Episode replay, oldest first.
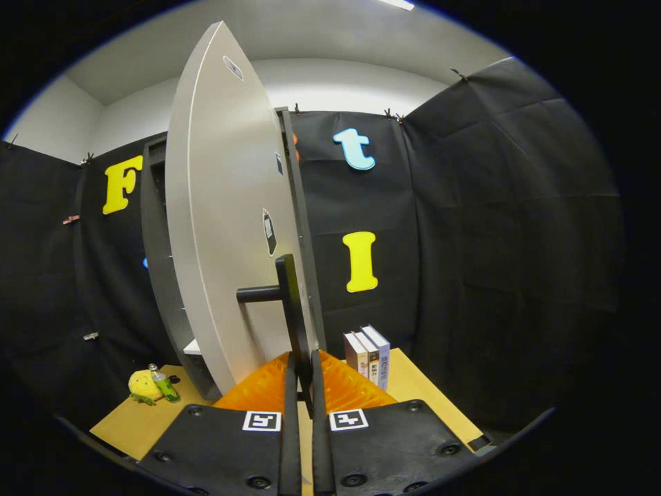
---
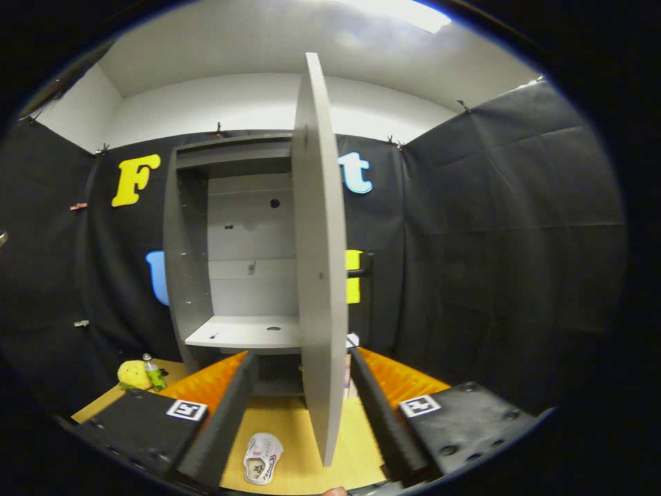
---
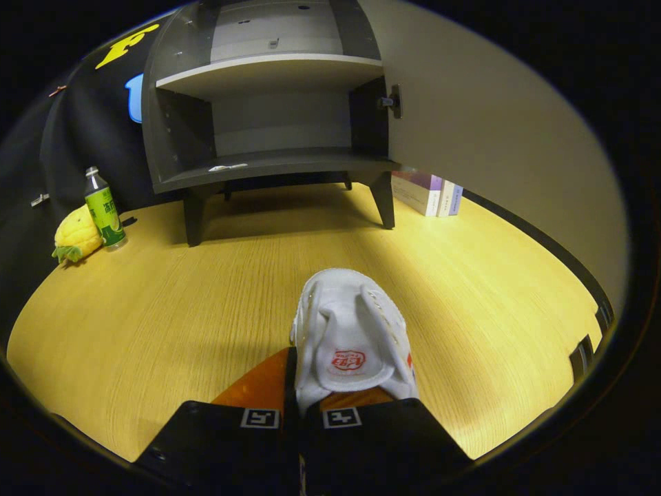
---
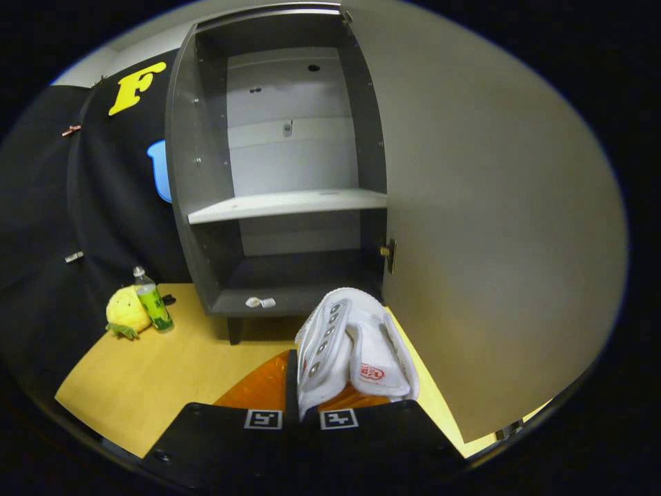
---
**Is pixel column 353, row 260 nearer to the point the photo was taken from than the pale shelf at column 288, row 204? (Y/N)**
N

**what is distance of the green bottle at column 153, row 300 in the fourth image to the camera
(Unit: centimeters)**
It's about 39.9 cm away.

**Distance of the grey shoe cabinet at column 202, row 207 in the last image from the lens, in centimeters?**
The camera is 37.4 cm from the grey shoe cabinet at column 202, row 207 in the last image.

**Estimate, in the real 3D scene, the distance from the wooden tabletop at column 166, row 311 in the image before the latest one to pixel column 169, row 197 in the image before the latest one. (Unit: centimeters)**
approx 53.1 cm

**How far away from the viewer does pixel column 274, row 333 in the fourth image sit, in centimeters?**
Maybe 46.8 cm.

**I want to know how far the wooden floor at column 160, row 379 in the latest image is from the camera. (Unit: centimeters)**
Around 28.6 cm.

